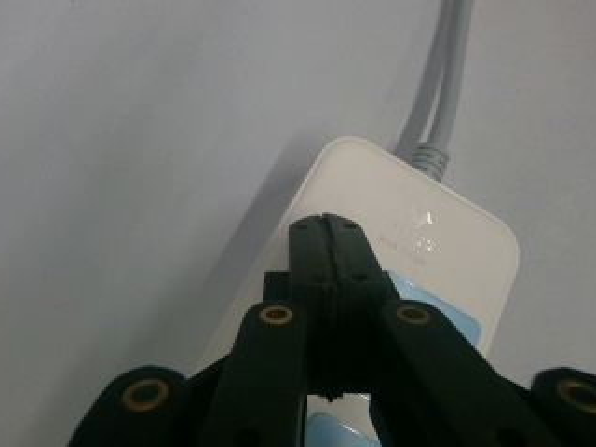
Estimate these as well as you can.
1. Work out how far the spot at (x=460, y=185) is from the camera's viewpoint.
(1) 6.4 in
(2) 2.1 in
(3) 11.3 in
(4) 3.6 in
1
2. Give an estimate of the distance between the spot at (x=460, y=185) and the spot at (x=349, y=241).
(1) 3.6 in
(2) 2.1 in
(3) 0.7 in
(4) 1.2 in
1
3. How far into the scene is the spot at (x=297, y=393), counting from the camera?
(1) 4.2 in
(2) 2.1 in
2
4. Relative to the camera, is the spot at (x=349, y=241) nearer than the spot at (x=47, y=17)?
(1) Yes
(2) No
1
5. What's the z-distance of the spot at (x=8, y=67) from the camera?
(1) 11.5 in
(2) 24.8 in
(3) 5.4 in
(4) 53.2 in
3
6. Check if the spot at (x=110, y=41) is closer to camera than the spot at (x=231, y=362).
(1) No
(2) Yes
1
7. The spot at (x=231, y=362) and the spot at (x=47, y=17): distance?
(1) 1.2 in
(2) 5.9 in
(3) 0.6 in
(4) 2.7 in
2
